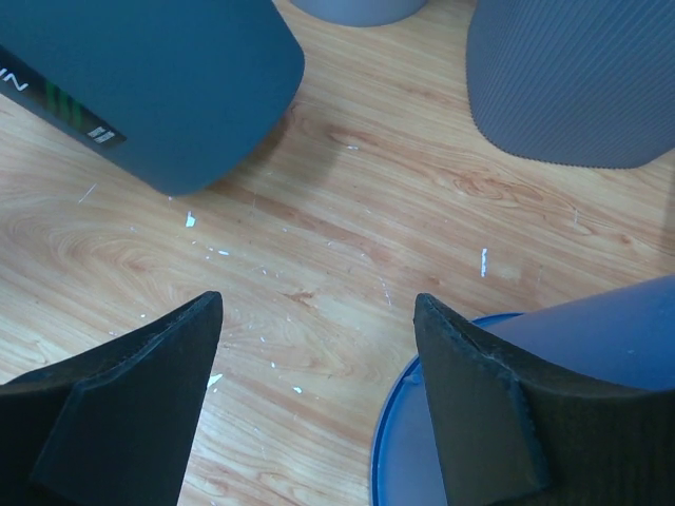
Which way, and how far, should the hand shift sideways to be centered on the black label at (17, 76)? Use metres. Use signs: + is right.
-0.143

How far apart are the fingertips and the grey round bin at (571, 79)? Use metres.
0.267

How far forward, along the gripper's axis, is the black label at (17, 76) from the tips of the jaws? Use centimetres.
10.5

